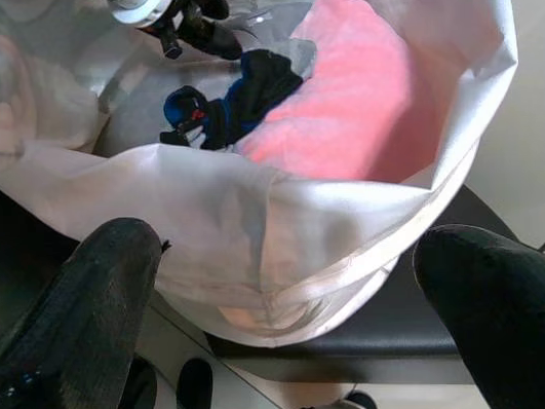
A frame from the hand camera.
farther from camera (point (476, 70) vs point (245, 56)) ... point (245, 56)
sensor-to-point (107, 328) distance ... 7.0 cm
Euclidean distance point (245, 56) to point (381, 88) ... 13.5 cm
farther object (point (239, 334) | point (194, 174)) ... point (239, 334)
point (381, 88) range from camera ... 38.3 cm
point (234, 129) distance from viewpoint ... 38.7 cm
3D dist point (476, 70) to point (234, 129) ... 20.9 cm
